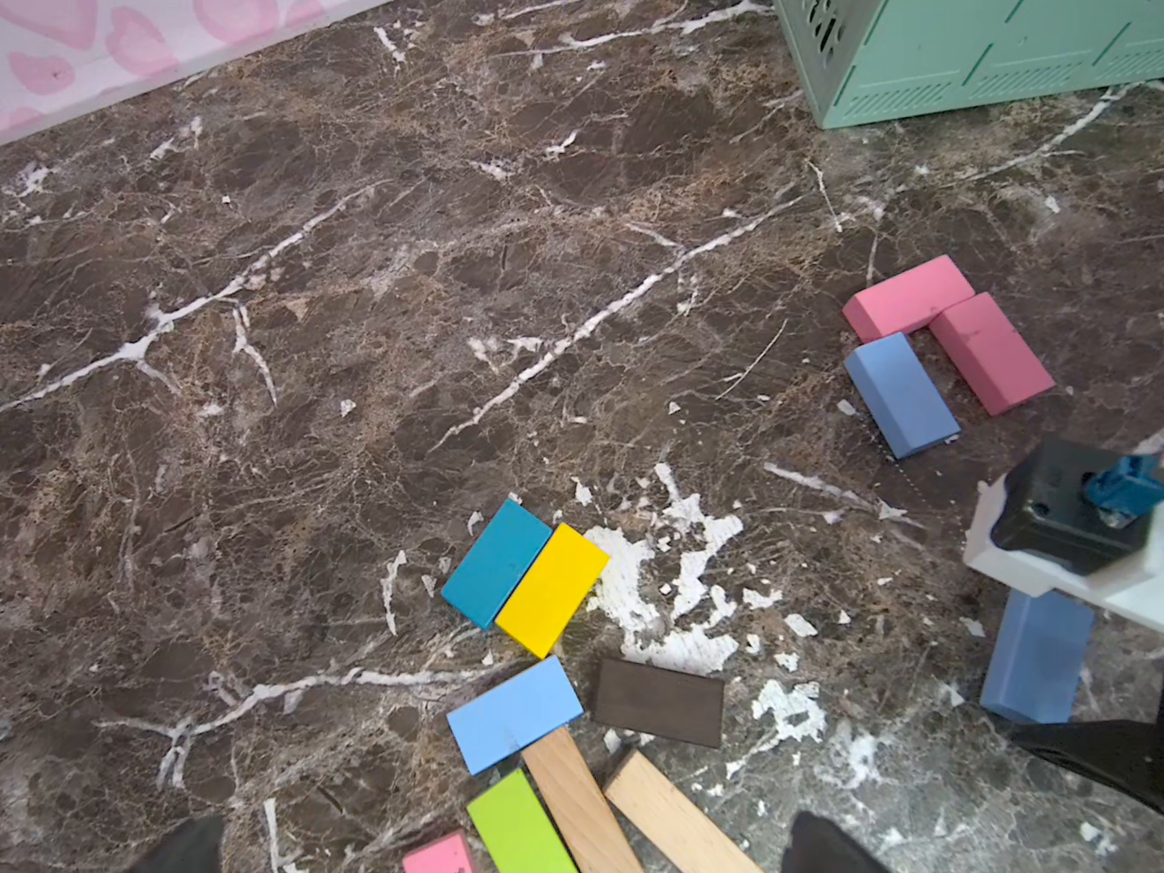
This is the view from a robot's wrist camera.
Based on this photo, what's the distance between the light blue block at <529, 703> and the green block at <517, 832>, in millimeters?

53

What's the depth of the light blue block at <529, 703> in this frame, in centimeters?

28.5

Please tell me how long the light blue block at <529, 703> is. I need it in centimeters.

5.9

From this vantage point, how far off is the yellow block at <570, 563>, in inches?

12.0

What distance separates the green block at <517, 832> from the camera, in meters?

0.270

